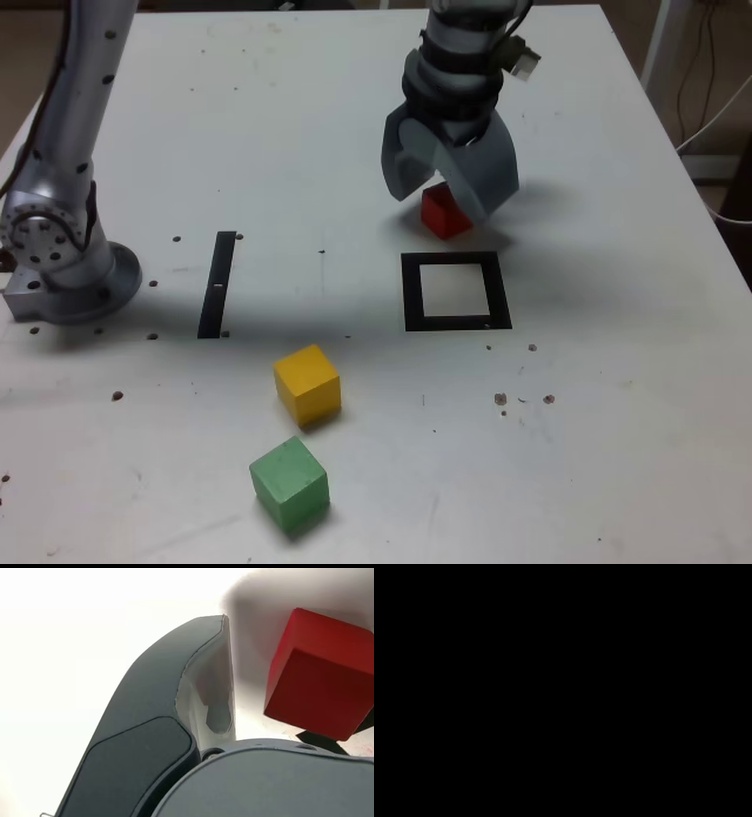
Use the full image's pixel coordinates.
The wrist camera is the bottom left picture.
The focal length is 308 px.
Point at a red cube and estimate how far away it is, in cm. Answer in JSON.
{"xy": [325, 674], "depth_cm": 12.3}
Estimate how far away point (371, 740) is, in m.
0.189
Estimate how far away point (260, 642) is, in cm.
16.8
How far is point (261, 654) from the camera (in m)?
0.172
